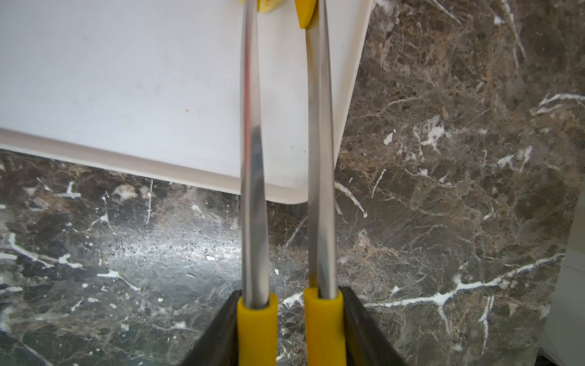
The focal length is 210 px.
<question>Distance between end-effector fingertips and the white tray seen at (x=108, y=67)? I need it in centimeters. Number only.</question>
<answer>17.8</answer>
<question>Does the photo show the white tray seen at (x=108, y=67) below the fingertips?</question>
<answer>no</answer>
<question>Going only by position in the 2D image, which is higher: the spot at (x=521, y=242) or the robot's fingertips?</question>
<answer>the spot at (x=521, y=242)</answer>
